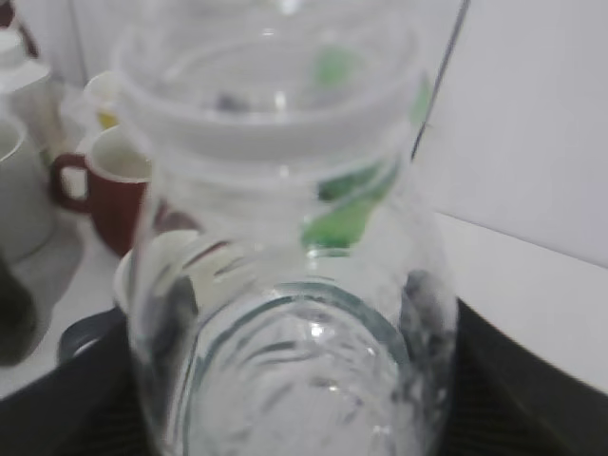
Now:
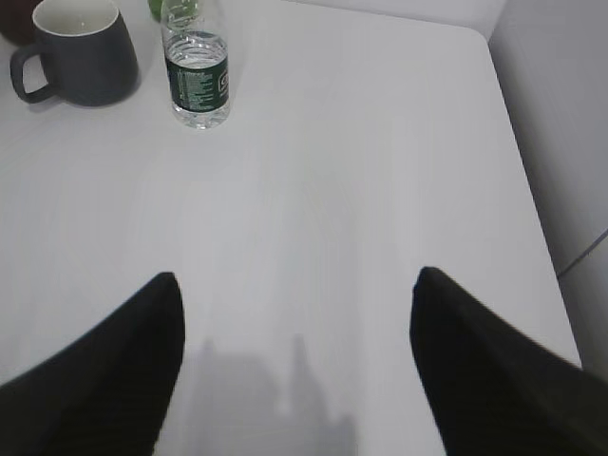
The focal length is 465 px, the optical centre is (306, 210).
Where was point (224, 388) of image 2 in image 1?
out of view
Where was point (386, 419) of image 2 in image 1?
out of view
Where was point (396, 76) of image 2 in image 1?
out of view
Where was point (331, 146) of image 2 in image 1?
out of view
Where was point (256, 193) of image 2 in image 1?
out of view
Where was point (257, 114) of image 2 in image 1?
hidden
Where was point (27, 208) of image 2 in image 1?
out of view
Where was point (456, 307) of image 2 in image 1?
on the gripper
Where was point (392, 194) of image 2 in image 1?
out of view
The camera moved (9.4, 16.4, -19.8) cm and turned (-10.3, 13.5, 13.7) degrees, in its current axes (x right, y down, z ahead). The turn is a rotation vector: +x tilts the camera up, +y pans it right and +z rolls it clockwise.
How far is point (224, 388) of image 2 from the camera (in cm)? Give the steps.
In image 1: out of view, so can't triangulate
Depth ≈ 32.2 cm
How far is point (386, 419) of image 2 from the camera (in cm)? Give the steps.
In image 1: out of view, so can't triangulate
Depth ≈ 32.2 cm
